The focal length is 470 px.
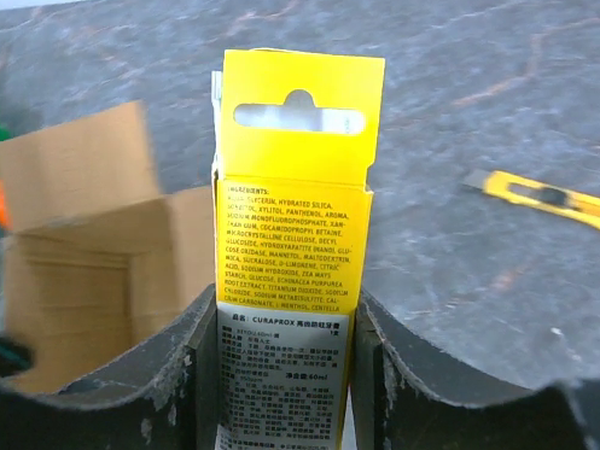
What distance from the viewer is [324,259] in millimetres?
113

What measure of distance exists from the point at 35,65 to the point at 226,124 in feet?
1.644

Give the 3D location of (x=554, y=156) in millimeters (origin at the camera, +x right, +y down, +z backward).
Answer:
(226, -61, -422)

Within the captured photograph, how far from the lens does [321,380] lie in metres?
0.119

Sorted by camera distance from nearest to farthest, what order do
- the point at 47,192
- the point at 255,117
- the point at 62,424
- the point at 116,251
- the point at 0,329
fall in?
the point at 62,424 → the point at 255,117 → the point at 47,192 → the point at 116,251 → the point at 0,329

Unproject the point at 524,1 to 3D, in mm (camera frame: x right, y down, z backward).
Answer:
(219, -218, -466)

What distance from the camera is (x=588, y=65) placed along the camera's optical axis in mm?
442

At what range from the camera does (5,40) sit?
1.698 feet

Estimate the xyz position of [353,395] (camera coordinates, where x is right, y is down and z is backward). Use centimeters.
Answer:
(1.4, 4.5, -12.4)

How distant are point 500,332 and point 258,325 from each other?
32.7cm

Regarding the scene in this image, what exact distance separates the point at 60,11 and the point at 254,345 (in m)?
0.546

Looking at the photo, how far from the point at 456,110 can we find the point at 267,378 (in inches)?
15.22

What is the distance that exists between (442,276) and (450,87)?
18.1cm

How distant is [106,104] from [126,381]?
0.465 meters

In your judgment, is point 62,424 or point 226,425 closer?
point 62,424

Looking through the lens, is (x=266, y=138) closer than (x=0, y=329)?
Yes

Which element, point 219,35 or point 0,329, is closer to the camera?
point 0,329

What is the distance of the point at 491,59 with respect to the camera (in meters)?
0.453

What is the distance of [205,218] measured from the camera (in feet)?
0.873

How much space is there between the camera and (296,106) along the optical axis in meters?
0.107

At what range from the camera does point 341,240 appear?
0.112 metres

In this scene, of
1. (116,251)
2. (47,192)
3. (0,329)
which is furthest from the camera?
(0,329)

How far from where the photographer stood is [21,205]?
0.927 feet
